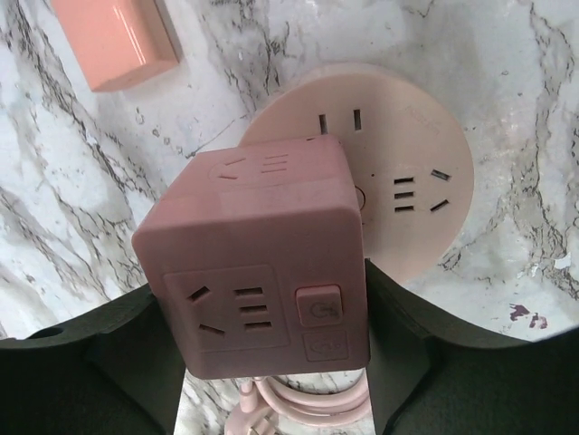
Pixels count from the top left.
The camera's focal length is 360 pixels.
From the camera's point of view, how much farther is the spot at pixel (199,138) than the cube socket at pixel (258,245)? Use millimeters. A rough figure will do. 101mm
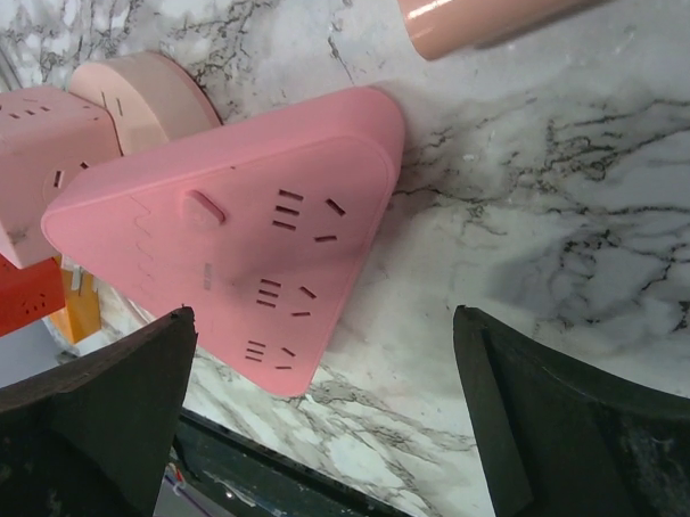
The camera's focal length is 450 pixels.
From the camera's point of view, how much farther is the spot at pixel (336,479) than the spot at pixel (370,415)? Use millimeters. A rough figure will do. 62mm
